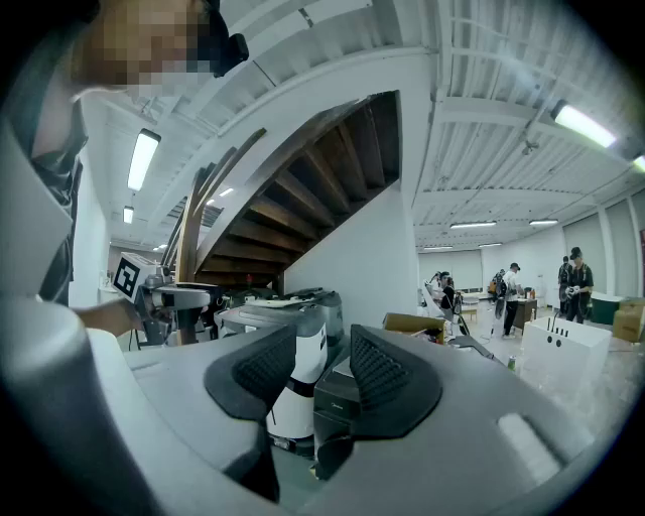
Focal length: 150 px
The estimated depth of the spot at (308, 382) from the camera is 27 in.
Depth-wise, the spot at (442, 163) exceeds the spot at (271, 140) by 17 in.
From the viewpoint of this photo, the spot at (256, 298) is 44 in away.
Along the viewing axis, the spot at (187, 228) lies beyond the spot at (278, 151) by 9 in.
